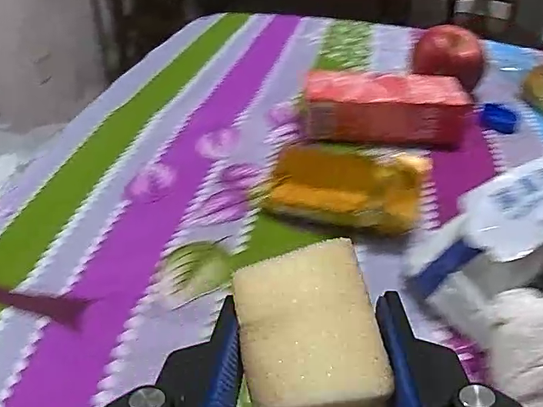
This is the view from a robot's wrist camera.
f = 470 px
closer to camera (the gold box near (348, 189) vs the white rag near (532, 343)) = white rag
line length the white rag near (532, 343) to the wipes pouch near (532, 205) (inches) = 3
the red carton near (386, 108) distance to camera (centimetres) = 36
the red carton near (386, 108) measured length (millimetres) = 136
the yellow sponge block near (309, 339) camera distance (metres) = 0.10
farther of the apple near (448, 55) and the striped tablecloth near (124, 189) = apple
